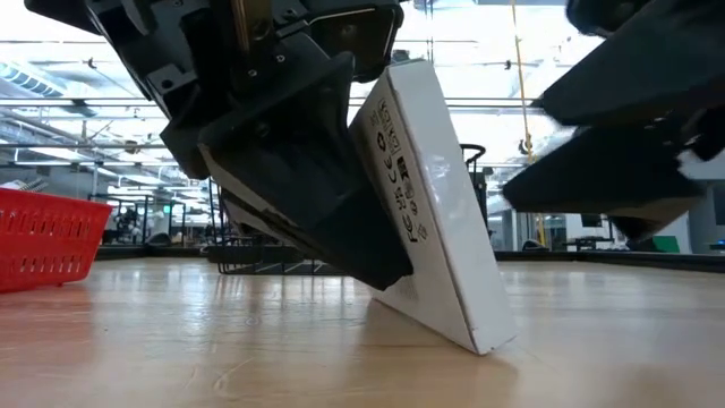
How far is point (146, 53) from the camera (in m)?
0.132
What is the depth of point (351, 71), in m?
0.187
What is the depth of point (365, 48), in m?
0.175
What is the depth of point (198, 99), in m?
0.139
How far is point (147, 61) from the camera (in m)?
0.132
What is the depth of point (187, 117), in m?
0.137
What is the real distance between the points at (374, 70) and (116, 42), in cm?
11.3
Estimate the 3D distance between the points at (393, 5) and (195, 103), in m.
0.089
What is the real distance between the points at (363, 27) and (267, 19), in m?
0.045
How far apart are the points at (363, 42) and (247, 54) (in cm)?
7.6
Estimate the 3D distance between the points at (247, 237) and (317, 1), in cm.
12.9
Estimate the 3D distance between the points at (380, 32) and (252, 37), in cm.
8.0
